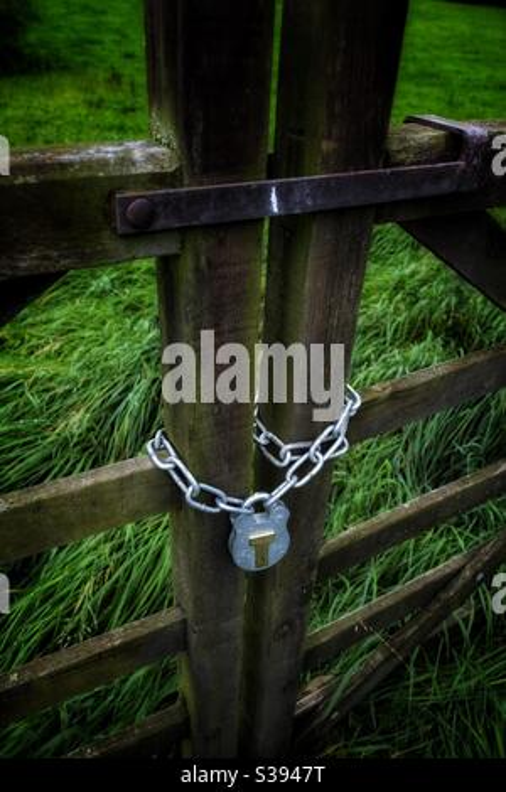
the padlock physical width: 2.7 inches
